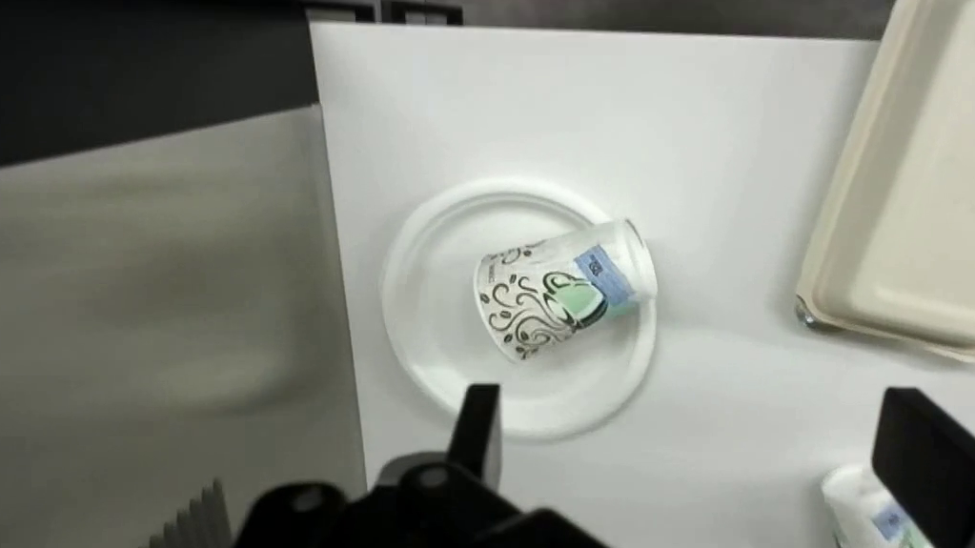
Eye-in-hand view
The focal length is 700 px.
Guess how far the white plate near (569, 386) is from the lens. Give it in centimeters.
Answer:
60.0 cm
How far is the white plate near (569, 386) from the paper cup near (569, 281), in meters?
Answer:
0.114 m
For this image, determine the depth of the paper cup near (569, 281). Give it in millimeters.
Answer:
522 mm
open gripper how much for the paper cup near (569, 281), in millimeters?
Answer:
77 mm
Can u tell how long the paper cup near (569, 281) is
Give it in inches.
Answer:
5.4 in
